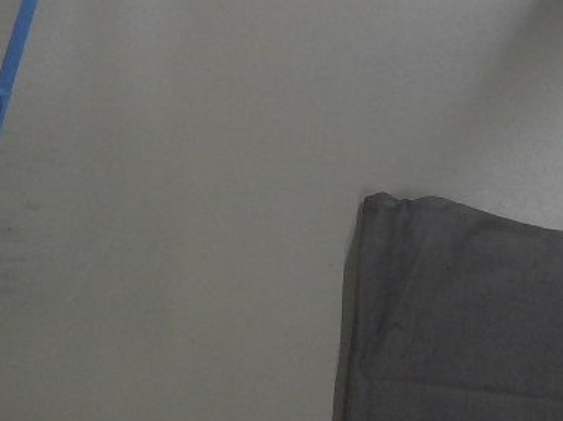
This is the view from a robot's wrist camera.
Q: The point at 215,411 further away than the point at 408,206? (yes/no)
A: No.
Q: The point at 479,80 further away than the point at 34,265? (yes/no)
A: Yes.
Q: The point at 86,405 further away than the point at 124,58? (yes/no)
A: No.
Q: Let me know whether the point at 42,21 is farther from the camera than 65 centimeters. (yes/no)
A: No.
